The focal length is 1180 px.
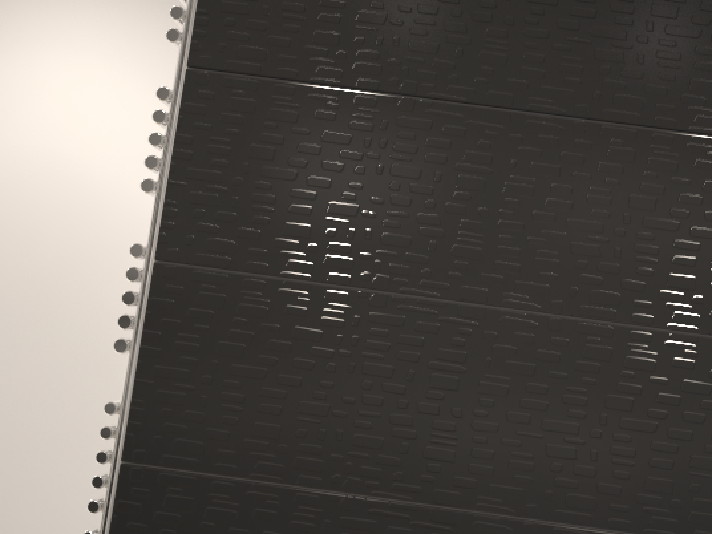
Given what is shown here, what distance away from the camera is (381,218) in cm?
166

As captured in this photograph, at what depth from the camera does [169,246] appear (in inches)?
66.4

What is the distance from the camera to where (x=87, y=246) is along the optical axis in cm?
293

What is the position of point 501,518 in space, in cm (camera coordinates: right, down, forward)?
(20, 34, 162)

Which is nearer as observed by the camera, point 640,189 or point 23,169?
point 640,189

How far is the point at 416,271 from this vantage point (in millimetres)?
1650

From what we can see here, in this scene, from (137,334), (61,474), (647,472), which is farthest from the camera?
(61,474)

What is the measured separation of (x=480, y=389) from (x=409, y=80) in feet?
1.47

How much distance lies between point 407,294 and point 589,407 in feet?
0.97

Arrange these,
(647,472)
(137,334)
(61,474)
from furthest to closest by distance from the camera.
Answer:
(61,474) → (137,334) → (647,472)

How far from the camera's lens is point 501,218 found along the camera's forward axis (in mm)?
1643

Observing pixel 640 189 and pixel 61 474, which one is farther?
pixel 61 474

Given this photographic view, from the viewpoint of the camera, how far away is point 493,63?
65.2 inches

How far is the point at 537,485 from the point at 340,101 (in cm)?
60

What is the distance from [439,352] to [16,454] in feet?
5.25

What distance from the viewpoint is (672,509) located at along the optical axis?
1597 millimetres

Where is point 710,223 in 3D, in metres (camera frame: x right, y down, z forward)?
(0.50, -0.06, 1.61)

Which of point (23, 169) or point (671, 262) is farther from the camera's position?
point (23, 169)

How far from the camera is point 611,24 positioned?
1.64m

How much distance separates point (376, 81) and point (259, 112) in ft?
0.56

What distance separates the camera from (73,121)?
2.95m

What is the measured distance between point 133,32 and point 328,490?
1.66 metres

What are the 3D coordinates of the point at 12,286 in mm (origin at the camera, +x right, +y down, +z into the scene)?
(-826, 43, 2937)
